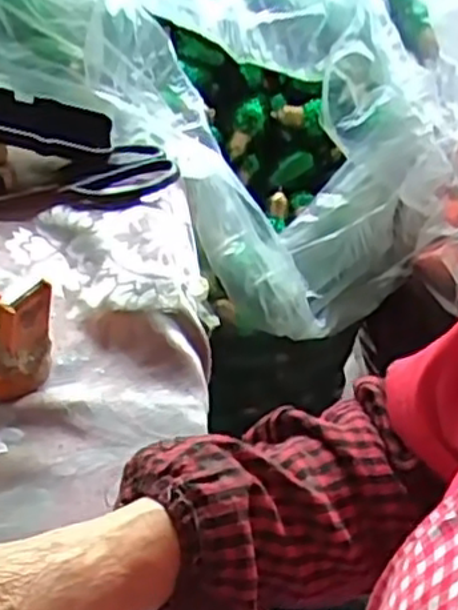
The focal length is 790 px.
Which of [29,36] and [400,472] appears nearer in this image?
[400,472]

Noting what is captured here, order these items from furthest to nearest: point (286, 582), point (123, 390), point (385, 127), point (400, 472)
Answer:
point (385, 127) > point (123, 390) > point (400, 472) > point (286, 582)

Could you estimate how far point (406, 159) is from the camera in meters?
0.907

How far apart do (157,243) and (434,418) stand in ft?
0.995

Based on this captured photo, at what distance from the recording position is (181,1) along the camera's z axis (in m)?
0.894

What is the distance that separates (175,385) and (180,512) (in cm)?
24.1

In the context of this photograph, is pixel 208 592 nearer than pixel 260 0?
Yes

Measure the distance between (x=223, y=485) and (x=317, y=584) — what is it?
7.7cm

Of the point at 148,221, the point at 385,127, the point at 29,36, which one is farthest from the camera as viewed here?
the point at 385,127

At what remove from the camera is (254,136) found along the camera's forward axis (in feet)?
3.212

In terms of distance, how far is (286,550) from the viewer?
0.322m

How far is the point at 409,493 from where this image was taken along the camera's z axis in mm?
357

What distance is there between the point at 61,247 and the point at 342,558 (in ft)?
1.215

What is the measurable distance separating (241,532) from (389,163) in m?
0.674

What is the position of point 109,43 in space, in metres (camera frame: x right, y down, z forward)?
(-0.114, -0.244, 0.783)

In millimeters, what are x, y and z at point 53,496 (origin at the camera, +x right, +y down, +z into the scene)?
(-107, 117, 466)

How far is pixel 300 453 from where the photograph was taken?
35.4 cm

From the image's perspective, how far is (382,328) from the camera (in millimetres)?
1291

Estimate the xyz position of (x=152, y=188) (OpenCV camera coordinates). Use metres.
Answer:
(-0.062, -0.092, 0.650)

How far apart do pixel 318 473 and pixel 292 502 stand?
0.083 ft

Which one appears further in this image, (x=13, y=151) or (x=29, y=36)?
(x=29, y=36)

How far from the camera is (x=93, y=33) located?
0.783m

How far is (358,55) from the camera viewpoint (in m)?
0.941
